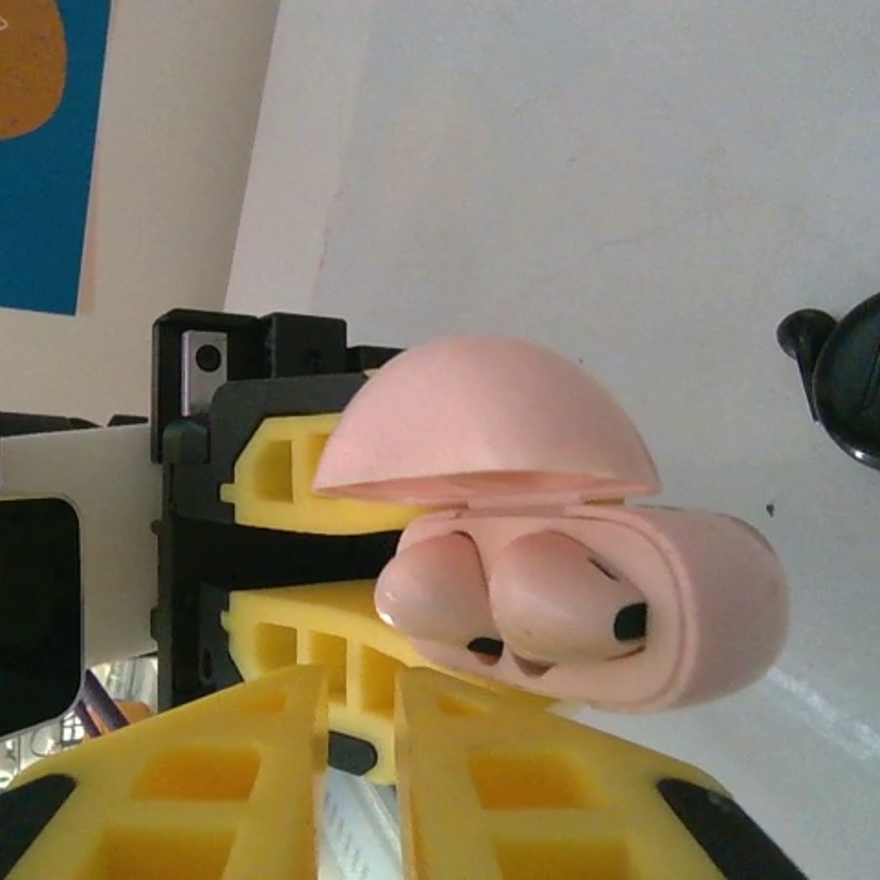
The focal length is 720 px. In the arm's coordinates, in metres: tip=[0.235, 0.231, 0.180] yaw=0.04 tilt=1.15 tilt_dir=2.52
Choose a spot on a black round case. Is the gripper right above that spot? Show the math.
Black round case: at (879, 376)
Where the gripper would land: right of the picture
Error right in the picture ≈ -0.004 m
Error up in the picture ≈ 0.060 m
Picture right, in the arm's axes = (cos(yaw), sin(yaw)) = (cos(0.04), sin(0.04)) = (0.999, 0.040)
Picture up, in the arm's axes = (-sin(yaw), cos(yaw)) = (-0.040, 0.999)
Move = error right * picture right + error up * picture up = -0.004 * (0.999, 0.040) + 0.060 * (-0.040, 0.999) = (-0.006, 0.060) m
New position = tip + move = (0.235, 0.231) + (-0.006, 0.060) = (0.229, 0.291) m
Distance to move = sqrt((-0.006)^2 + 0.060^2) = 0.060 m
Lined up (within 0.02 m)? 0.060 >= 0.02, so no
